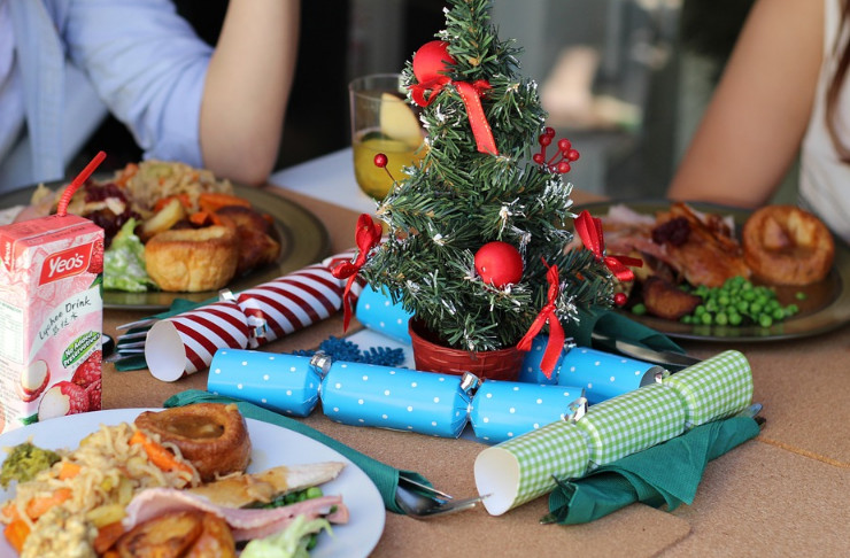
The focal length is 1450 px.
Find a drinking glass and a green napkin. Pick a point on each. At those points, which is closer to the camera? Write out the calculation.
Drinking glass: at (383, 132), depth ≈ 124.4 cm
Green napkin: at (357, 458), depth ≈ 84.7 cm
Comparison: 84.7 < 124.4
Answer: green napkin
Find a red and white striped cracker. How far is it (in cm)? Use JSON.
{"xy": [241, 319], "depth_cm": 100.5}
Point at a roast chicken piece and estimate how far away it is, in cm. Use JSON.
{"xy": [267, 483], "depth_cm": 78.7}
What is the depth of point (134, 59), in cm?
151.4
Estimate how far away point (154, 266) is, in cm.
109.1
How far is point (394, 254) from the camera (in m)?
0.896
